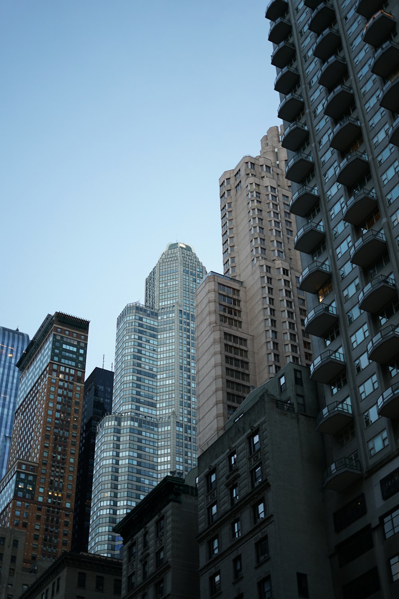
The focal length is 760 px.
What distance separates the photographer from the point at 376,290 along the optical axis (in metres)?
68.6

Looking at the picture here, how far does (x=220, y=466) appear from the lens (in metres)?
79.8

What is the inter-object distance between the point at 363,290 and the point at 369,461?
16.2 metres

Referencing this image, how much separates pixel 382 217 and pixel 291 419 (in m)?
21.7

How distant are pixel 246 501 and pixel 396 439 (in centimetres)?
1637

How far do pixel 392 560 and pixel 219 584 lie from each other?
1985 cm

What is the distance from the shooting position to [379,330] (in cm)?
6962

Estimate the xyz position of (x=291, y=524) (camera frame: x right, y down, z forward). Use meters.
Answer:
(8.17, 20.02, 67.56)

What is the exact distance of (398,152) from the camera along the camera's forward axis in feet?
244

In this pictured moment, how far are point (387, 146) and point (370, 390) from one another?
2500cm

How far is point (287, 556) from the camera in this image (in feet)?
215

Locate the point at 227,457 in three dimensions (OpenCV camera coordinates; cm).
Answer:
(292, 1639, 7894)

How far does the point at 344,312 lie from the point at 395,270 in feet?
28.1

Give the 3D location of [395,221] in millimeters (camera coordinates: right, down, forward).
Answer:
(18608, -7402, 72125)

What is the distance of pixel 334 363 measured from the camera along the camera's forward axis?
73688 mm

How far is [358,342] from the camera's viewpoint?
72.9 meters

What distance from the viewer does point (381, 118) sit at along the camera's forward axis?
78.8 metres

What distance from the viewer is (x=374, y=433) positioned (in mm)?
66750
